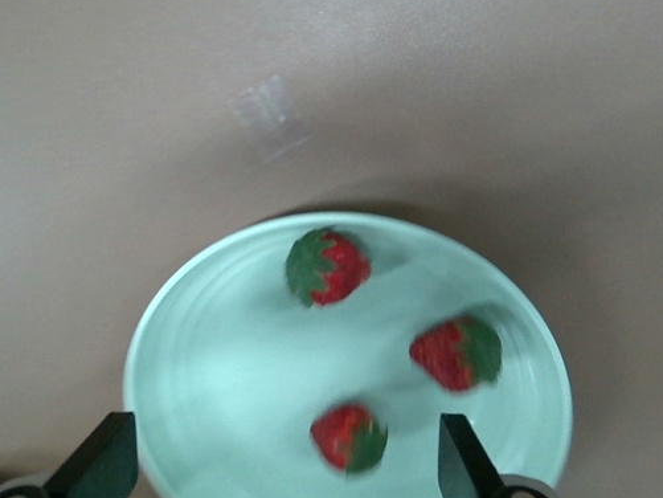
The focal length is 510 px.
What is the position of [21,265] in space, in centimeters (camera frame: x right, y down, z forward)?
(-15.2, 0.8, 24.8)

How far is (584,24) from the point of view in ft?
0.623

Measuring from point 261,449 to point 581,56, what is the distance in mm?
229

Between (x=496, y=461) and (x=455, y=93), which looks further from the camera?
(x=496, y=461)

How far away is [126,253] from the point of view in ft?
0.788

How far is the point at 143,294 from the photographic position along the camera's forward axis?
247 millimetres

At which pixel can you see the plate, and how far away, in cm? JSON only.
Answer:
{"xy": [212, 345], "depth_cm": 24.3}

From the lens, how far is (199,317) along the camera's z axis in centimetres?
23.4

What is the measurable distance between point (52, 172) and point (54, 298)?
0.212 feet

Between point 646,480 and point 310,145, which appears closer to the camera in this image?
point 310,145

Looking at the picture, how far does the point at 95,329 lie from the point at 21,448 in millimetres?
97

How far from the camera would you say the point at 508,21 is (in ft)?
0.630

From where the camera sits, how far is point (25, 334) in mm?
261

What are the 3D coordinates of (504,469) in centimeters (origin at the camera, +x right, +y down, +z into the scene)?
(8.1, 10.3, 24.3)

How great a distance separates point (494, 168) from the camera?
0.211 metres

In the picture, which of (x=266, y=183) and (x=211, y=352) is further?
(x=211, y=352)

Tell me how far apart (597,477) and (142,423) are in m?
0.223

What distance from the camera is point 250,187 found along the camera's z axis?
0.732 ft
